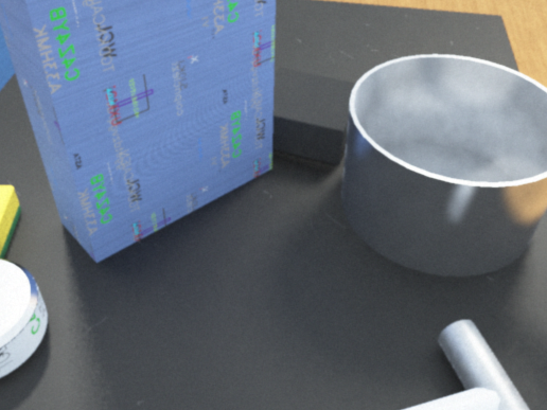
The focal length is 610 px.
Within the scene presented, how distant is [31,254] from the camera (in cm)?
47.5

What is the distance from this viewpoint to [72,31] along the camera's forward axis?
0.35 metres

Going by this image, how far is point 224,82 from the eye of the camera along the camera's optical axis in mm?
455

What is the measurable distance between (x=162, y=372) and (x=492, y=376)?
0.21 m

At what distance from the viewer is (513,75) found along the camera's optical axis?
0.51 m

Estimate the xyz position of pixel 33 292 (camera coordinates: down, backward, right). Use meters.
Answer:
(0.058, -0.407, -0.157)

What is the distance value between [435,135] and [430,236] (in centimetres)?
16.4

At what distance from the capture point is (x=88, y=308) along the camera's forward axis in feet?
1.44

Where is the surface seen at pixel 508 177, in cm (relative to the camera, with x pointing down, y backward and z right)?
(-2.5, -54.7, 21.2)

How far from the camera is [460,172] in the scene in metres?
0.55

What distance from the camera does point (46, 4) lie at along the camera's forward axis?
0.34 metres

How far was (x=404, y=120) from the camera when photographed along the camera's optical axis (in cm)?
56.0

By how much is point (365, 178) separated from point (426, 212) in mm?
54

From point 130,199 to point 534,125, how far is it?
0.33 meters

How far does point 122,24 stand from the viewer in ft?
1.22

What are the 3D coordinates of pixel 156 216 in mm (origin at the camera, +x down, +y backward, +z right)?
(9, -486, -92)

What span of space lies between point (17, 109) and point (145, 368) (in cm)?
33.4
